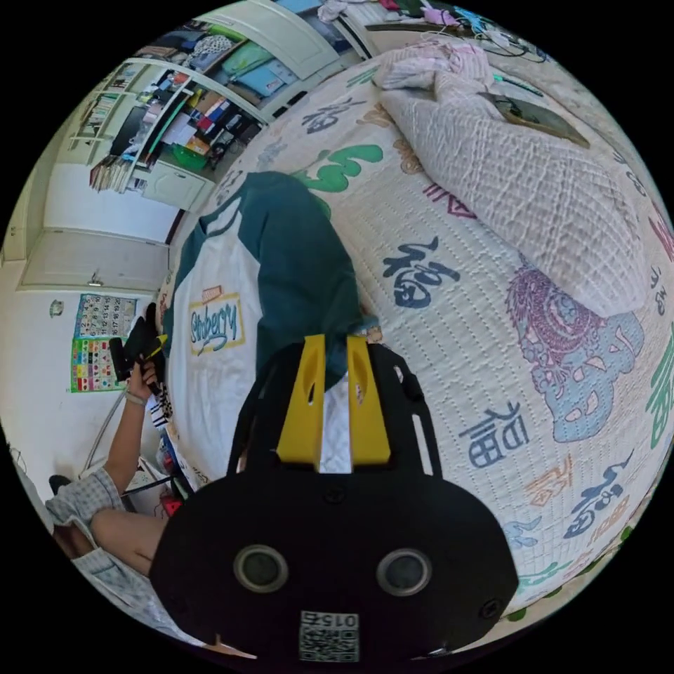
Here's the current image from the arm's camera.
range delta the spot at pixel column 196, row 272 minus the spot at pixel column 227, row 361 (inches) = 3.2
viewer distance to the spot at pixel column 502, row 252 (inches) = 5.1
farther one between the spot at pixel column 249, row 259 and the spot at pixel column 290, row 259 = spot at pixel column 249, row 259
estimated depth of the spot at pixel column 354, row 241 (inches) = 7.8
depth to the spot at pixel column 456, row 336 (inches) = 6.0
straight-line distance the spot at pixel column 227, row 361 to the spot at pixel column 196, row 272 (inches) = 10.4
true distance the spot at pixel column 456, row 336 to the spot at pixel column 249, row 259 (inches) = 11.7
